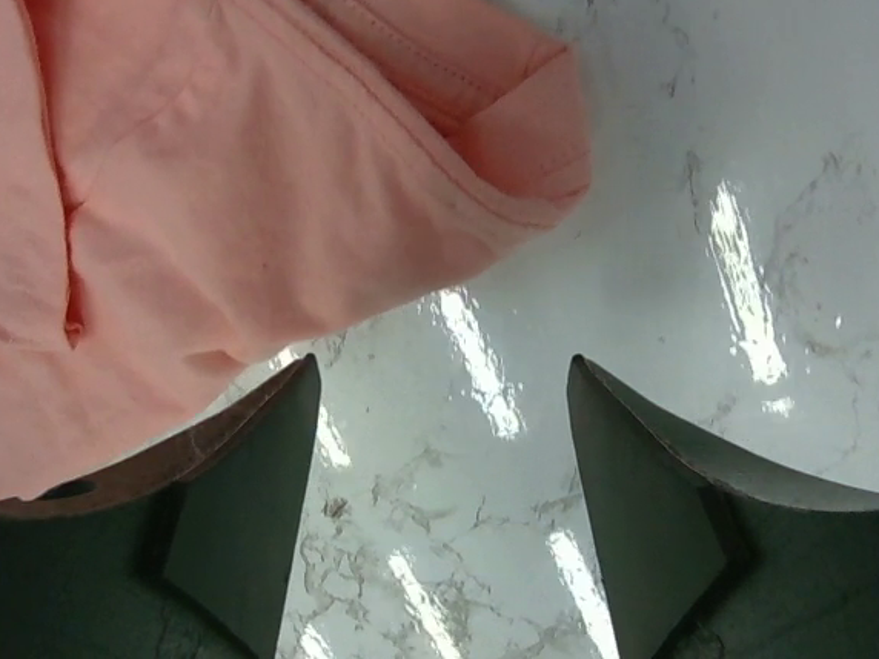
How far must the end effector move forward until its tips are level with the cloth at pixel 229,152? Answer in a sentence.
Counting only the direction the gripper points, the cloth at pixel 229,152 is ahead of the jaw tips by 55 mm.

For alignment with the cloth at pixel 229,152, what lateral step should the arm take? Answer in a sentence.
I need to move sideways to line up with the cloth at pixel 229,152, and the move is 58 mm left.

